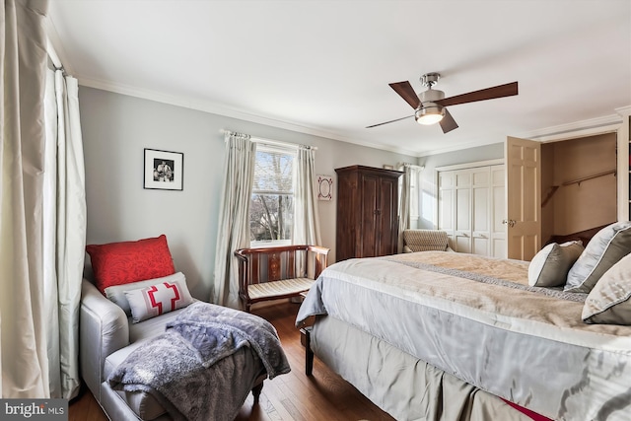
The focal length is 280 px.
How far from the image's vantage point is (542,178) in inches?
183

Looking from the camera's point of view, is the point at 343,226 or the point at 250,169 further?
the point at 343,226

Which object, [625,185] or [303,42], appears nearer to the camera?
[303,42]

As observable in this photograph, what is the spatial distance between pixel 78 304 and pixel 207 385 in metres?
1.29

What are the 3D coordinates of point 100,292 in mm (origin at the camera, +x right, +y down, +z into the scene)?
(-1623, 617, 2131)

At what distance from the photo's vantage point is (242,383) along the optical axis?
1.59 metres

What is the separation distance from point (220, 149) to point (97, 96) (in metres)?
1.19

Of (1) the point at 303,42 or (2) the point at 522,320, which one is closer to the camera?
(2) the point at 522,320

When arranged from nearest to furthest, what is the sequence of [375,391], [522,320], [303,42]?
1. [522,320]
2. [375,391]
3. [303,42]

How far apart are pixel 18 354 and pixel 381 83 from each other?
111 inches

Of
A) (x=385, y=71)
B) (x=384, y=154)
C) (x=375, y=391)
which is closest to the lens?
(x=375, y=391)

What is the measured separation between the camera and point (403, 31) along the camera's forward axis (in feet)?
6.11

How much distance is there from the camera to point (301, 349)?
2.65 meters

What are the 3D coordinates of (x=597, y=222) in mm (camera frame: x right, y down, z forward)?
(4225, 177, 4230)

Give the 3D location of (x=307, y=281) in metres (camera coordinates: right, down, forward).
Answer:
(-0.11, 0.90, 3.60)

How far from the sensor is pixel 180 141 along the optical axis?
10.0ft

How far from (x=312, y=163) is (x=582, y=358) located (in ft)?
11.0

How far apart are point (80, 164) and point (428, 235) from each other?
4.69 metres

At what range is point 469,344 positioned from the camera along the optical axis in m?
1.28

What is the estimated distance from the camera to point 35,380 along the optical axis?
32.7 inches

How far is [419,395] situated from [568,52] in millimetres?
2576

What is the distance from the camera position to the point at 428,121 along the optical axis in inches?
96.8

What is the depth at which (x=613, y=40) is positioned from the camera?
76.2 inches
